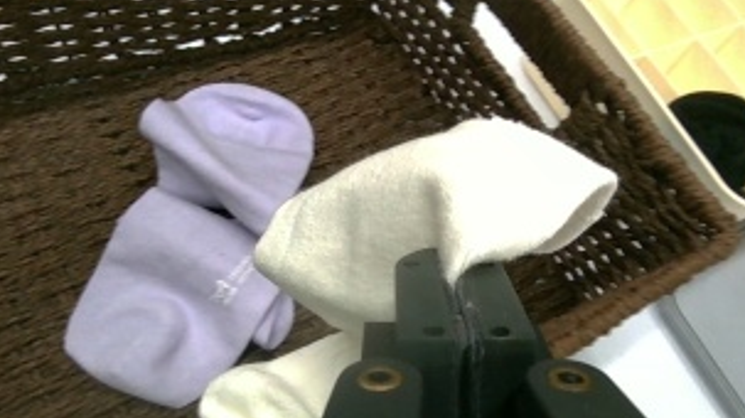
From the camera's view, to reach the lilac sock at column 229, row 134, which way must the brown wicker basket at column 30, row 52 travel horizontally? Right.
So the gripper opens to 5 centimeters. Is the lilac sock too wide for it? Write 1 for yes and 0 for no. 1
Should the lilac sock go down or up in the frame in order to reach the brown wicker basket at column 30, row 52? Up.
